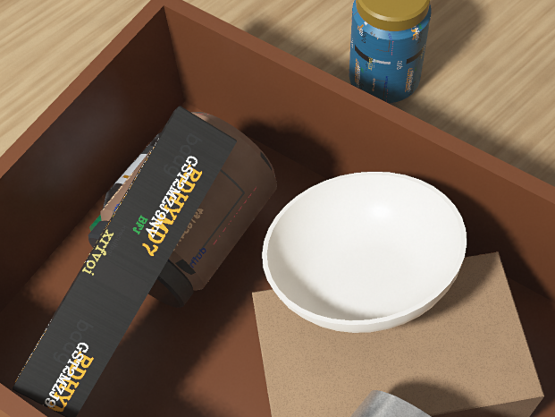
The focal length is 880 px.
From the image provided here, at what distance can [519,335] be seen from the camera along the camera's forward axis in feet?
1.801

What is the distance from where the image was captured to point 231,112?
710 mm

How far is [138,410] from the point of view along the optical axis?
2.016ft

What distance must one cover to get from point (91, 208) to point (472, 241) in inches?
11.62

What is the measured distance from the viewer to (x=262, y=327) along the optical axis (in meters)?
0.558

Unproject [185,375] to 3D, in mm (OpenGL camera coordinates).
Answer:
(-65, -118, -625)

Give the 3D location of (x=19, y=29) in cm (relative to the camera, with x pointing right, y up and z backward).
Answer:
(-23.2, 16.0, -79.4)

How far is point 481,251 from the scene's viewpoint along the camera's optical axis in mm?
647

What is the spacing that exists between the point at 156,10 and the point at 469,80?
275 millimetres

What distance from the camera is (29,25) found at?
0.796 metres

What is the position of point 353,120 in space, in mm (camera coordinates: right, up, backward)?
(53, 61, -611)

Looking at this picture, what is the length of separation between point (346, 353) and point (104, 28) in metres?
0.403

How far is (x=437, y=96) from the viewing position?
74.0 cm

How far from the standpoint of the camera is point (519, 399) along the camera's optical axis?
529 mm

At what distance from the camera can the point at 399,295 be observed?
54.8 cm
